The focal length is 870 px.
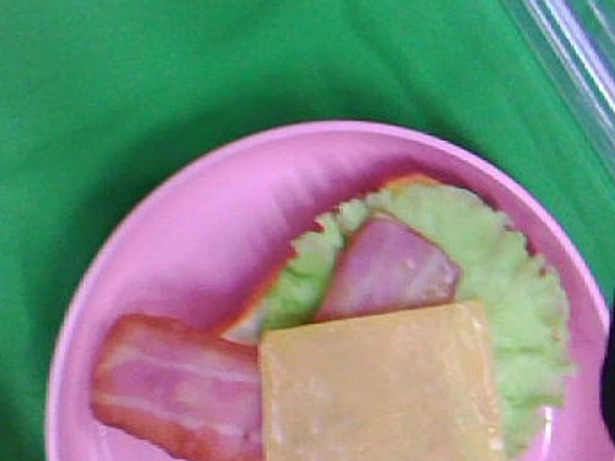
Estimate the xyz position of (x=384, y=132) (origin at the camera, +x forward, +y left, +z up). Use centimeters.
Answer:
(31.9, -2.8, 3.5)

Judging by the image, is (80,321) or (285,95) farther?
(285,95)

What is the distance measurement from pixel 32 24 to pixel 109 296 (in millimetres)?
107

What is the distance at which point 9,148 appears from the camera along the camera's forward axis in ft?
1.065

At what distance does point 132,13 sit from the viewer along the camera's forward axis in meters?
0.329

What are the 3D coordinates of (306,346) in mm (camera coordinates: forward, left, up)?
(317, 1, -40)

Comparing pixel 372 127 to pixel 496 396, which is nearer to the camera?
pixel 372 127

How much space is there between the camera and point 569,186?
36.8cm

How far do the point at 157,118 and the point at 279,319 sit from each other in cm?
8.9

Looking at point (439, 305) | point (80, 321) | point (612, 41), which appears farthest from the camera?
point (612, 41)

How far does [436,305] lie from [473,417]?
0.139ft

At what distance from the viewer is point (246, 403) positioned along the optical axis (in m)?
0.318

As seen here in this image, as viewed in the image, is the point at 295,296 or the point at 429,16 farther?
the point at 429,16

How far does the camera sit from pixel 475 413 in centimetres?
33.7

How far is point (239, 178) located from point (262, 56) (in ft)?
0.166

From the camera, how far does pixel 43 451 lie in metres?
0.335

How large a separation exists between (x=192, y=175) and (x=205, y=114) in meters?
0.040

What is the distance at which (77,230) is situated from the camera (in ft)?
1.087

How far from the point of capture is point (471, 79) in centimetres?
35.7

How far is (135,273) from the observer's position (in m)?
0.324

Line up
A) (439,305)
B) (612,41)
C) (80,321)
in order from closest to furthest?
(80,321) → (439,305) → (612,41)

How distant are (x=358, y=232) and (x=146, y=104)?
9.5 cm

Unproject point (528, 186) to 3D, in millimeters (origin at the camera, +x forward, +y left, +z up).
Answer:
(363, -89, 19)
